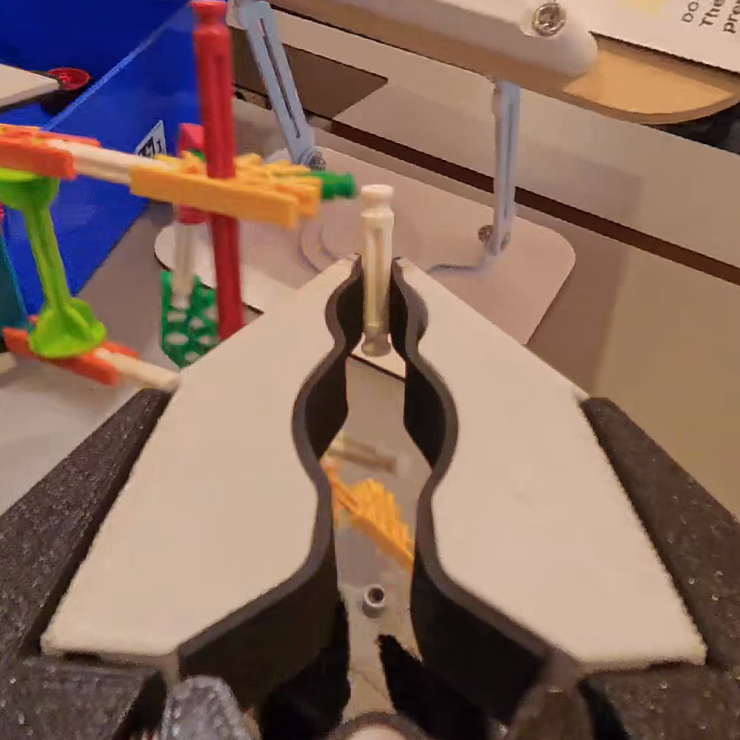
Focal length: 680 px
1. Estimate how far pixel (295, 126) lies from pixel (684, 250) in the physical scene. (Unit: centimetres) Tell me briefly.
Straight line: 26.4 cm.
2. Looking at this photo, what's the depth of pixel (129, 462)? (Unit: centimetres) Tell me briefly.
8.5 cm.
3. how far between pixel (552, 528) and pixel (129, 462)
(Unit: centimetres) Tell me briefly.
Around 5.1 cm.
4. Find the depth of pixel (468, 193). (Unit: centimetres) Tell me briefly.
Estimated at 47.1 cm.
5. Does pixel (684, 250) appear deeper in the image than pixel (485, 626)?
Yes
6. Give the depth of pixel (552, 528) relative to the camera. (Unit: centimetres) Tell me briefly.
Maybe 7.6 cm.
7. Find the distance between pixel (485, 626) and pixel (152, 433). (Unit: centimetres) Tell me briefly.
Best guess: 4.8 cm.
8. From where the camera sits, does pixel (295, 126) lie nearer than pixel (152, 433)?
No
